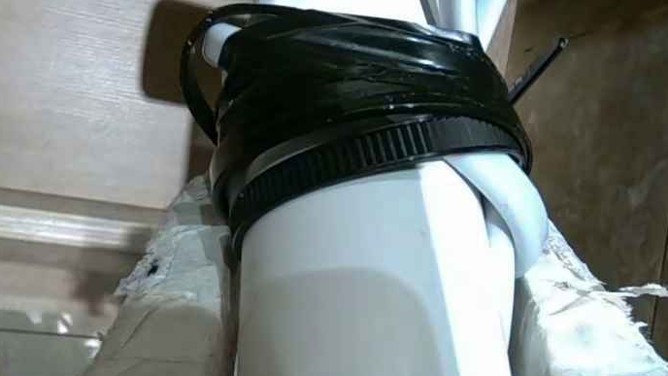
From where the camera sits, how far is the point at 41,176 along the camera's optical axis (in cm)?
44.1

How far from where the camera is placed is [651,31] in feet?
1.49

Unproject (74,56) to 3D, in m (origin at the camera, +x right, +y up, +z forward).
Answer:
(-0.189, 0.095, 0.449)

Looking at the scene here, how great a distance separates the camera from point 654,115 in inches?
17.37

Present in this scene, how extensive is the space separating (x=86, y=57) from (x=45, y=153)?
0.08 m

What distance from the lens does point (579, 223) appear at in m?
0.49

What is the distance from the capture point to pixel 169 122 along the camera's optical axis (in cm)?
47.2

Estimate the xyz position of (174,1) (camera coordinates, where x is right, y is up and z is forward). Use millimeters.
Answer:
(-120, 139, 471)

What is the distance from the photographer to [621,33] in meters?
0.48

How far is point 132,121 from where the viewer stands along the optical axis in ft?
1.52

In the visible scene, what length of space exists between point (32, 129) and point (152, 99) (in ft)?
0.29

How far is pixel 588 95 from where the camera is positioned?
0.50 metres

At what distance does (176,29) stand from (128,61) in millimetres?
43

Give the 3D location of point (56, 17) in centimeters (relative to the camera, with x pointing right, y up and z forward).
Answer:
(-20.0, 12.3, 44.5)

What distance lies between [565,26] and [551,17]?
0.02 m

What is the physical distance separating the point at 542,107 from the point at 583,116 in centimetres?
5.0

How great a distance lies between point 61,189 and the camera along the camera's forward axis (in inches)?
17.55
